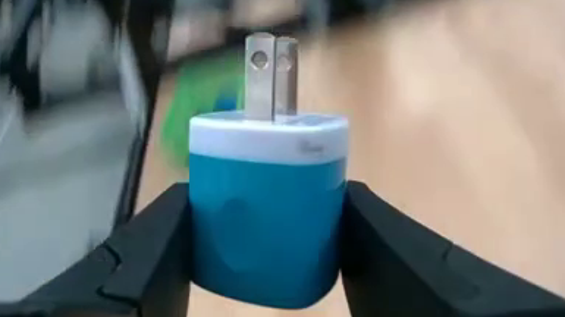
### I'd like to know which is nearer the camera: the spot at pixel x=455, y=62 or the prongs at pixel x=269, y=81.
The prongs at pixel x=269, y=81.

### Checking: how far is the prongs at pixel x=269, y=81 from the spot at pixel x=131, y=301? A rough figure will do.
5 cm.

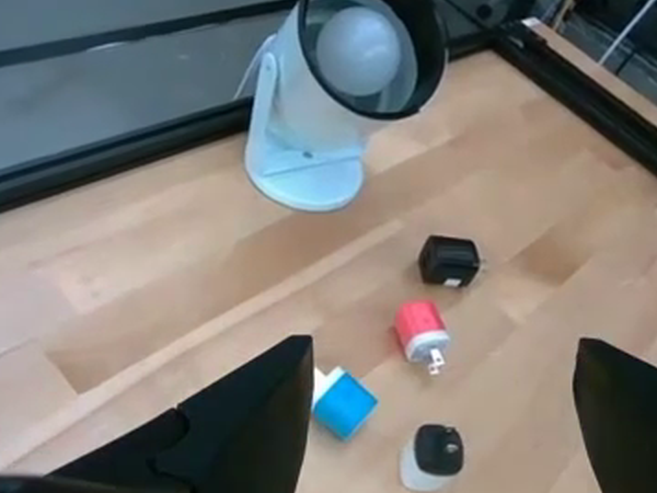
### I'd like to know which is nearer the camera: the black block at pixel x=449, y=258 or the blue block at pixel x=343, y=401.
The blue block.

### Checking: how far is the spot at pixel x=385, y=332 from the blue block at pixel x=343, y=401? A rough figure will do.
9 cm.

